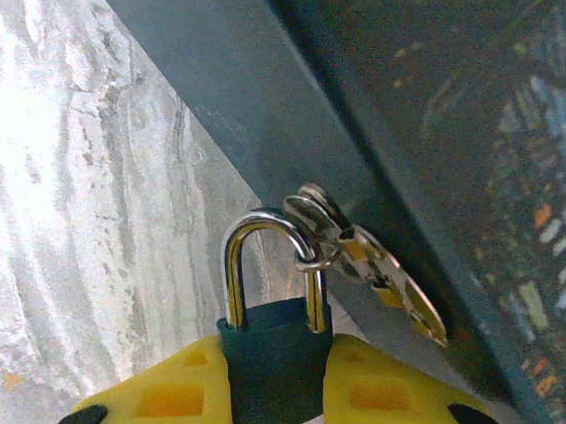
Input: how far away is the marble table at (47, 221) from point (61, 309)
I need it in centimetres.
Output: 2.3
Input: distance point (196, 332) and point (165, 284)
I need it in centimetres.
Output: 1.8
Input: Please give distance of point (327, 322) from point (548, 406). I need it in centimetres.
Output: 4.0
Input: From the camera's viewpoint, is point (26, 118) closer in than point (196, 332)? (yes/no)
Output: yes
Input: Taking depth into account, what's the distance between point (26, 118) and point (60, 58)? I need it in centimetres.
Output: 1.6
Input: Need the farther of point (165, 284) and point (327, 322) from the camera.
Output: point (165, 284)
